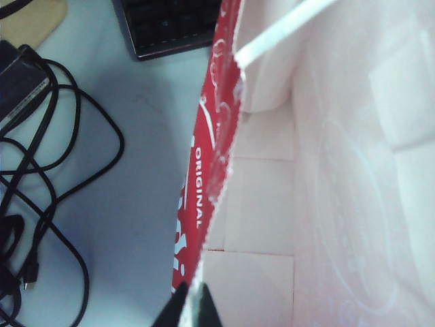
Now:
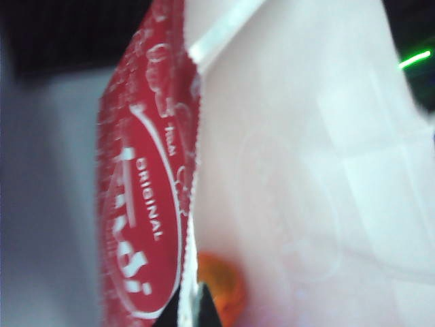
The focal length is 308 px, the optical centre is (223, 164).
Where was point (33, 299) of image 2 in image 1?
[152, 260]
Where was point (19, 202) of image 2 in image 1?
[139, 170]
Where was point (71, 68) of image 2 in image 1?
[183, 40]
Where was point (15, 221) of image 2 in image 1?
[136, 188]
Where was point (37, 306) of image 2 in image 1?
[154, 267]
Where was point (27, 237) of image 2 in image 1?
[146, 203]
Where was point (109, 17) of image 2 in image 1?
out of view
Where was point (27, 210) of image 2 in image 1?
[146, 178]
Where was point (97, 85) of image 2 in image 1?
[205, 57]
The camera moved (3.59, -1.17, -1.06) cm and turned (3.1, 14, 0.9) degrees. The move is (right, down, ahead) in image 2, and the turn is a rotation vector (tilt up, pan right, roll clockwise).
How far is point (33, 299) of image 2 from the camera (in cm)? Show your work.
Same point in image 1: (152, 260)
Lens distortion: small
With the camera's turn undone = (152, 260) rotated by (-3.1, -14, -0.9) degrees = (66, 291)
Shift in x = 66 - 33 = 33 px
Pixels from centre = 66 - 223 = -157 px
Depth = (focal length * move right - pixels from centre * move ahead) / shift = (308 * 3.59 - (-157) * (-1.06)) / 33 = (1105.72 - 166.42) / 33 = 939.3 / 33 = 28.5 cm
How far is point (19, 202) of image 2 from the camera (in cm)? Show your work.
Same point in image 1: (139, 170)
Lens distortion: small
With the camera's turn undone = (139, 170) rotated by (-3.1, -14, -0.9) degrees = (50, 190)
Shift in x = 50 - 19 = 31 px
Pixels from centre = 50 - 223 = -173 px
Depth = (focal length * move right - pixels from centre * move ahead) / shift = (308 * 3.59 - (-173) * (-1.06)) / 31 = (1105.72 - 183.38) / 31 = 922.34 / 31 = 29.8 cm
